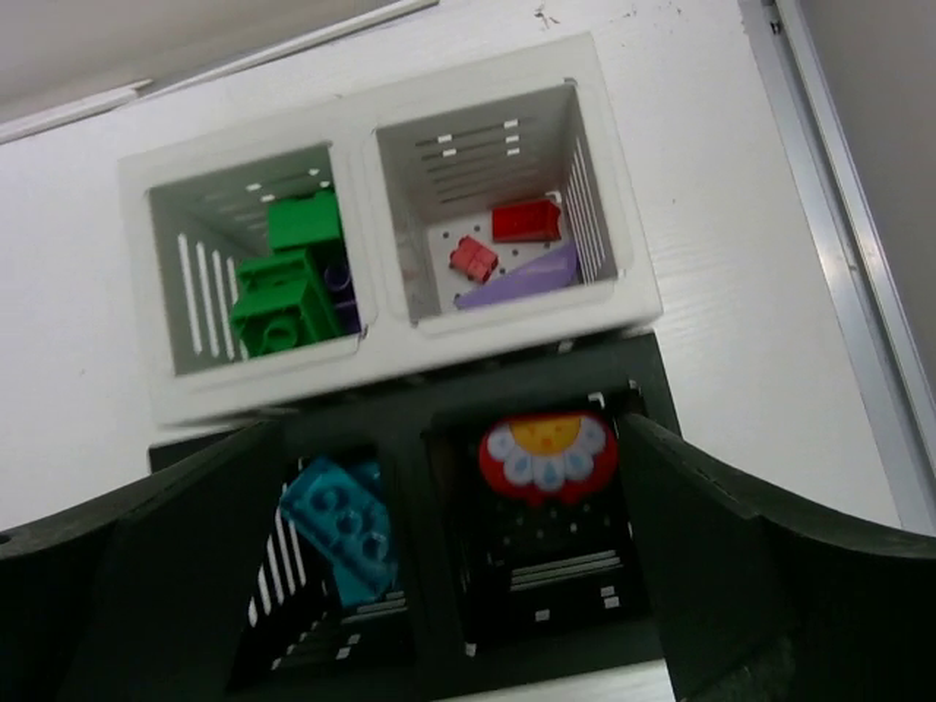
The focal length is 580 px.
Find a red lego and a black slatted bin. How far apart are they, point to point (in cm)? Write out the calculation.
Red lego: pixel (473, 256), depth ≈ 29.6 cm
Black slatted bin: pixel (547, 569), depth ≈ 28.1 cm
Difference across the image ≈ 15.9 cm
Depth difference = 29.6 - 28.1 = 1.5 cm
Straight-line distance = √(difference across the image² + depth difference²) = √(15.9² + 1.5²) = 16.0 cm
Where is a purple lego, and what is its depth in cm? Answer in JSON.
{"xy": [550, 271], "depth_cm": 27.4}
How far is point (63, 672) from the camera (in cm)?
6.9
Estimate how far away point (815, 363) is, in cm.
31.0
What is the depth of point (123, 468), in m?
0.348
